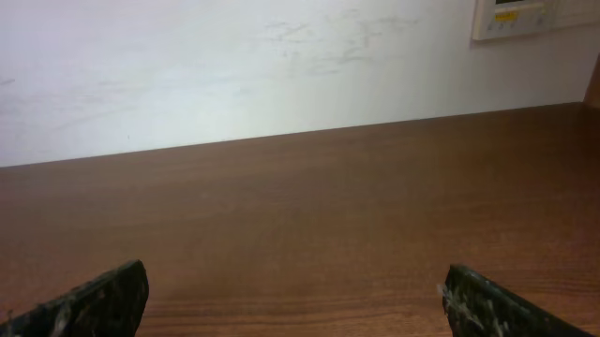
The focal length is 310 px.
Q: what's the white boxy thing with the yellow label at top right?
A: control panel or similar device with a small display
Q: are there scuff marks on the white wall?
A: Yes, there are faint grey scuffs on it.
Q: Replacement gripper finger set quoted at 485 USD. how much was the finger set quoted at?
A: It was quoted at 485 USD.
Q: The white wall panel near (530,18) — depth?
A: approximately 517 millimeters
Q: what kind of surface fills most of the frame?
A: brown wood-look surface
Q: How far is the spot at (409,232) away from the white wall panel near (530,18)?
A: approximately 463 millimeters
